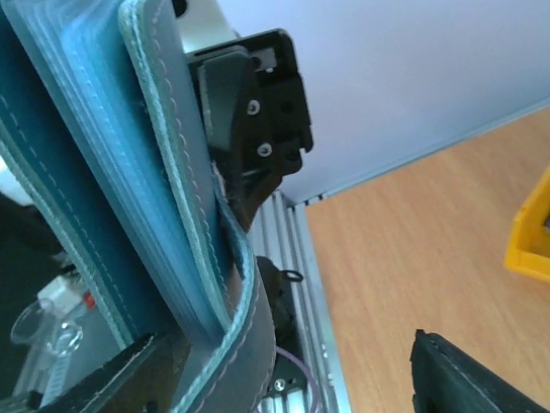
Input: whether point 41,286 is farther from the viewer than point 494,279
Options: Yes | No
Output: Yes
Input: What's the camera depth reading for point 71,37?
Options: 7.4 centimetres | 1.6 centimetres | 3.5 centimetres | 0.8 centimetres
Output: 7.4 centimetres
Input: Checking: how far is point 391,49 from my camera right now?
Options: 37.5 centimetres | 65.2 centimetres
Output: 65.2 centimetres
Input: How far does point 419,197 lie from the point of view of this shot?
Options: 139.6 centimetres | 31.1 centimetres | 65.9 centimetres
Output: 65.9 centimetres
